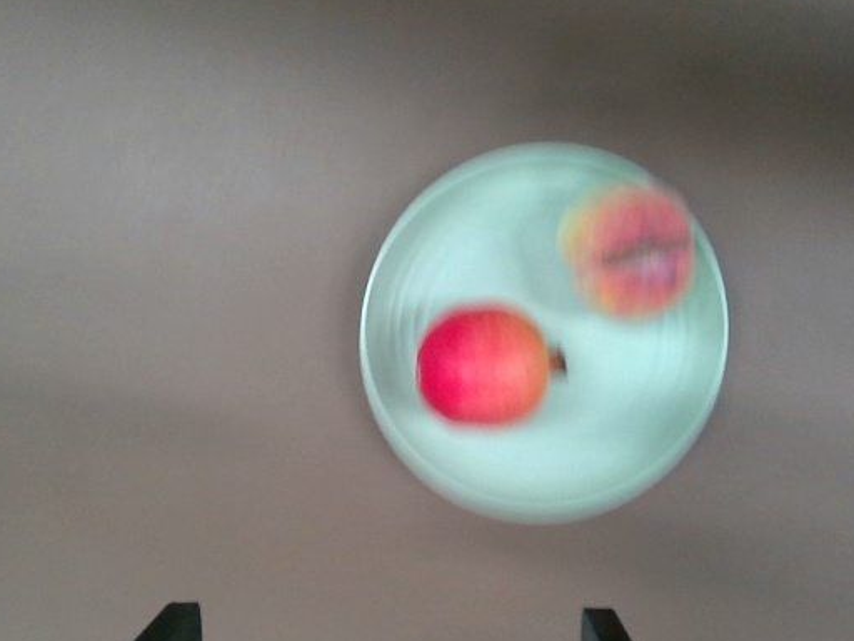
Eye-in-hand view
Q1. In terms of distance to the camera, which is greater: the round red fruit or the plain brown table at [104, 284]?
A1. plain brown table

Q2. How wide does the round red fruit measure (centimeters)?
A2. 7.8

Q3. What does the round pale green plastic plate measure across (centimeters)?
A3. 22.9

Q4. Say the depth of the round pale green plastic plate. (Unit: centimeters)
A4. 42.7

Q5. How far does the plain brown table sit from the round red fruit at [481, 364] (centimeters)?
A5. 26.1

